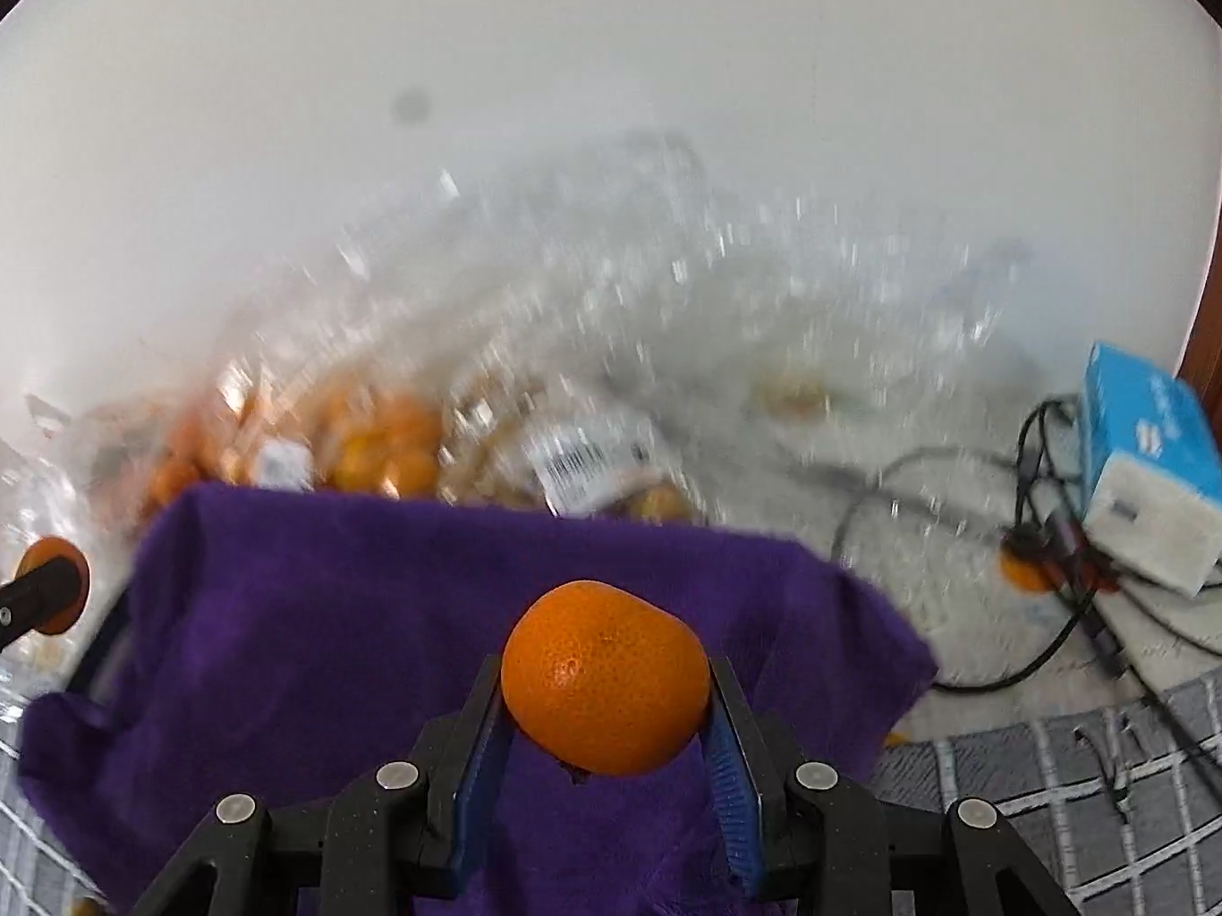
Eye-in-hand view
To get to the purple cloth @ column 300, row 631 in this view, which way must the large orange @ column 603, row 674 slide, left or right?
left
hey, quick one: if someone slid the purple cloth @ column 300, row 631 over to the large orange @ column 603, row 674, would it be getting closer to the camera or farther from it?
closer
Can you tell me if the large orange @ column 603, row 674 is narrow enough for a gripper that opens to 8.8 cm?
Yep
